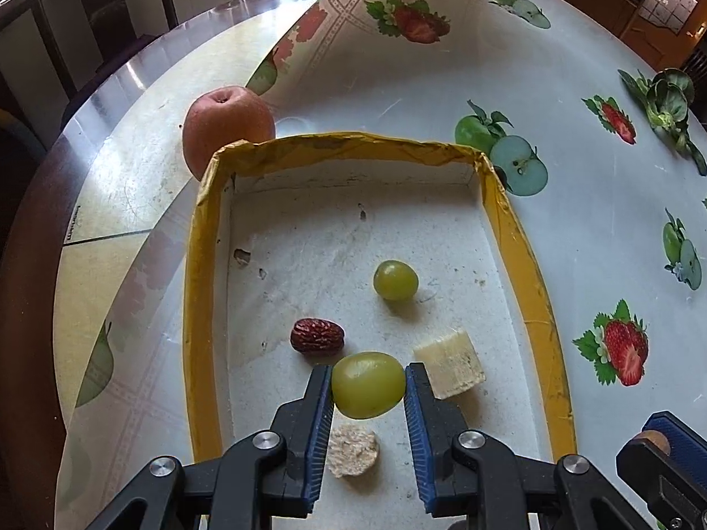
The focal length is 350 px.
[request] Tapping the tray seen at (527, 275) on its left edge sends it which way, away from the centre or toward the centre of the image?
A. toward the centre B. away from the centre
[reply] B.
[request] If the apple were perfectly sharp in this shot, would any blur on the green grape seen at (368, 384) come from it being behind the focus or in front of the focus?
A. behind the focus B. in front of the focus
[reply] B.
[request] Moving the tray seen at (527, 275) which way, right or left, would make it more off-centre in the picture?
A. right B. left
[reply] A.
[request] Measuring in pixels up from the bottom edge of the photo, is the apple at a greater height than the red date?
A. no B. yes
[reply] B.
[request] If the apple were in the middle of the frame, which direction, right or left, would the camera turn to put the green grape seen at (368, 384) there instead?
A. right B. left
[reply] A.
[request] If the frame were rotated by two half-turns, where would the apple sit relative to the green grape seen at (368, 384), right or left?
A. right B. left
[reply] B.
